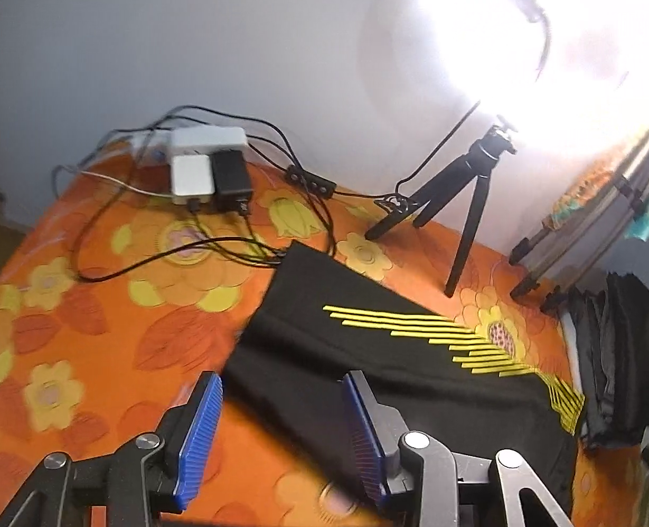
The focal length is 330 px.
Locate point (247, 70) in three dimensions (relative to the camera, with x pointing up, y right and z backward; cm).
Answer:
(23.7, -8.4, -33.7)

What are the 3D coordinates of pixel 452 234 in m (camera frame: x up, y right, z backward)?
(0.048, 0.201, -0.481)

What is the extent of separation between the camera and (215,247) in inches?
12.93

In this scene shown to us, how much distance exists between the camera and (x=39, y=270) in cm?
24.7

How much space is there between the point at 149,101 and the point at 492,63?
446mm

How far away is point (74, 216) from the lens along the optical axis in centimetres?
30.3

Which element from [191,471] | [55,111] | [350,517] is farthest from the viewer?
[55,111]

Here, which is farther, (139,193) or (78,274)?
(139,193)

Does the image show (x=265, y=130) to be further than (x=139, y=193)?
Yes

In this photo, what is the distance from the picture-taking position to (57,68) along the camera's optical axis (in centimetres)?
30.5

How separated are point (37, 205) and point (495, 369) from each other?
936 millimetres

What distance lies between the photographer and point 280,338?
0.269m

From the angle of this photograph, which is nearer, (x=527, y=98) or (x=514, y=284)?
(x=527, y=98)

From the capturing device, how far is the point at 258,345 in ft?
0.866

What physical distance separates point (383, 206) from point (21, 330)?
412 millimetres

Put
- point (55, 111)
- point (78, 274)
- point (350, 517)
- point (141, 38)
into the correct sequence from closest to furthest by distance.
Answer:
point (350, 517), point (78, 274), point (141, 38), point (55, 111)

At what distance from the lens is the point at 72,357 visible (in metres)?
0.210

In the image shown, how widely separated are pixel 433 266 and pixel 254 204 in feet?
0.799

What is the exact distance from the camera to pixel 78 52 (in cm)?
29.2

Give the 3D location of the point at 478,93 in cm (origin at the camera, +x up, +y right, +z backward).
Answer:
(20.9, 19.3, -32.6)

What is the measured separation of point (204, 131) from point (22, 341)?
0.997 ft

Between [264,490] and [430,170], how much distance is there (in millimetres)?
419

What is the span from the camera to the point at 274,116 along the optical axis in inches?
15.10
